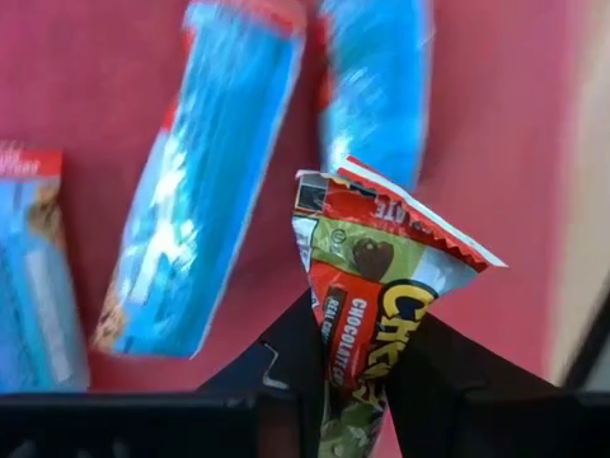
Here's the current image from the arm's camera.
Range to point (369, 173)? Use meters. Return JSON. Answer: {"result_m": 0.073}
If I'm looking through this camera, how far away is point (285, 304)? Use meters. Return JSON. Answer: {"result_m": 0.173}
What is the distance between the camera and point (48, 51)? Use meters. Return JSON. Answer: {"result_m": 0.130}
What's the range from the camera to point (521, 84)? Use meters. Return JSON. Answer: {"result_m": 0.171}
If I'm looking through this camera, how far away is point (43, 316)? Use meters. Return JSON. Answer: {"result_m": 0.131}
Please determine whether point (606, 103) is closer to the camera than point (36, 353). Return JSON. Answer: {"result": false}
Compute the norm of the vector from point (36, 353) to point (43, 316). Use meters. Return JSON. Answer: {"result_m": 0.012}
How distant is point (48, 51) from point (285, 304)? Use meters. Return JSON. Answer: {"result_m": 0.121}
